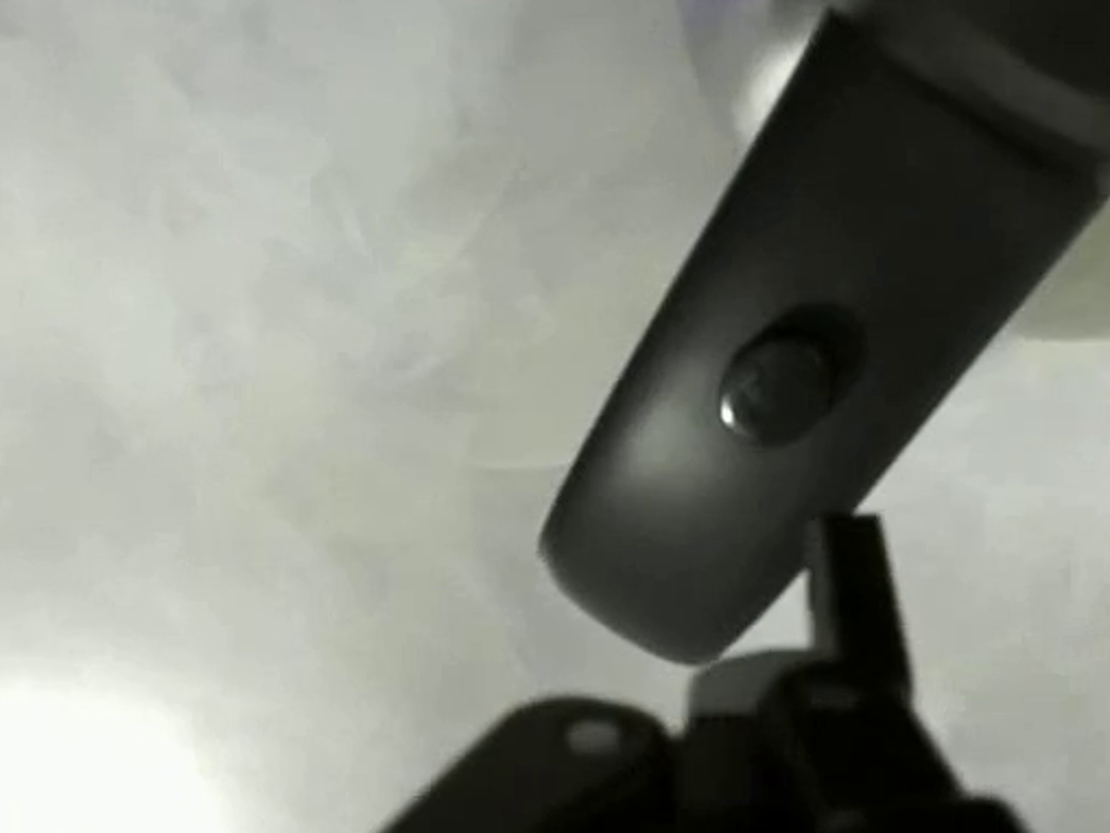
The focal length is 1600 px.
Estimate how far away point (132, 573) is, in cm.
47.0
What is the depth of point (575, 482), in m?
0.230
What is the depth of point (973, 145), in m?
0.197
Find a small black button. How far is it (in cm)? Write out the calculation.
Position in the image: (785, 374)
Opposite edges: (734, 431), (822, 343)
Size in the image = √((822 − 734)² + (431 − 343)²) = 124 px
Real size ≈ 1.7 cm
Depth = focal length × real size ÷ size in the image = 1600 × 1.7 ÷ 124 = 21.9 cm
